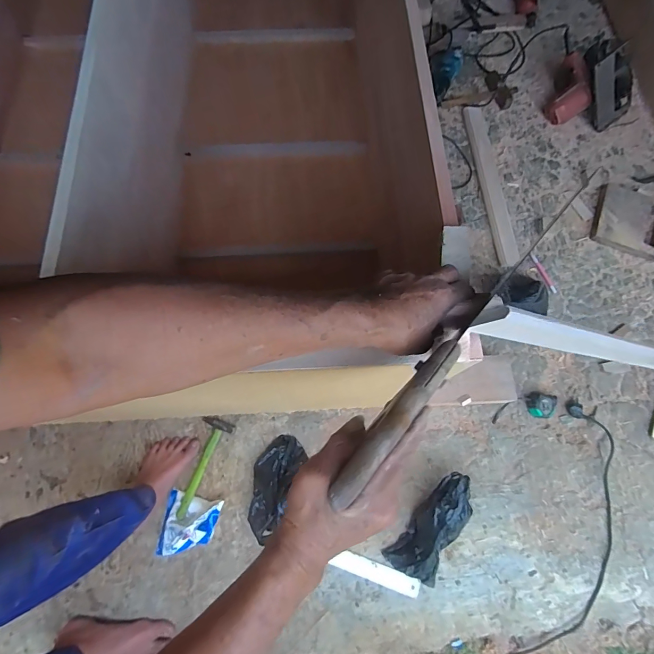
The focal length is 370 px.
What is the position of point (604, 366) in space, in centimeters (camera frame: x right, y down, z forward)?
(78.4, 11.0, 104.2)

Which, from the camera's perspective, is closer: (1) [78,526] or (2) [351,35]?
(1) [78,526]

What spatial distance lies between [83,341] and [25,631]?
109.8 centimetres

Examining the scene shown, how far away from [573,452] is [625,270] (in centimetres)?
59.2

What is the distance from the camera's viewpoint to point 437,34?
145.7 cm

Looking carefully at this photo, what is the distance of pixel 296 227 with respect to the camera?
1.090 metres

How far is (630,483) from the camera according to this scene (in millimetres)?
938

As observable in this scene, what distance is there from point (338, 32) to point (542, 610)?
1.860 metres

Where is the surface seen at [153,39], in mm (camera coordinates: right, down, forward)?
(-489, -812, 1044)

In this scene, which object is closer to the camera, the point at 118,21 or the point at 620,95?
the point at 118,21

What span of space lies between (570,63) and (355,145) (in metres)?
0.823

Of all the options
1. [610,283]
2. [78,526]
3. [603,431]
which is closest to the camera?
[78,526]

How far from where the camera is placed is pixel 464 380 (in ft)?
3.121

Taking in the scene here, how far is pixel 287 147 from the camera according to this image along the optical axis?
1.182 metres

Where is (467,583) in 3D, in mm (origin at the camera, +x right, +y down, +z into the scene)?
(333, 606, 874)

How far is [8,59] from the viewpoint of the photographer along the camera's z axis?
114.6cm

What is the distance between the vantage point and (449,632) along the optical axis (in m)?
0.886

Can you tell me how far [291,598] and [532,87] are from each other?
172.8 centimetres

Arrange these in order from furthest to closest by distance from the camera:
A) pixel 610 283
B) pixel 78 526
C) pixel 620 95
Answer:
pixel 620 95 → pixel 610 283 → pixel 78 526

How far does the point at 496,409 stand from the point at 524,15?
1.497 meters

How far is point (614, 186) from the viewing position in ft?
3.967

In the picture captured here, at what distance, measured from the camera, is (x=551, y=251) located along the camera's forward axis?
117.0 cm

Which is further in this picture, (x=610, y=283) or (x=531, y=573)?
(x=610, y=283)
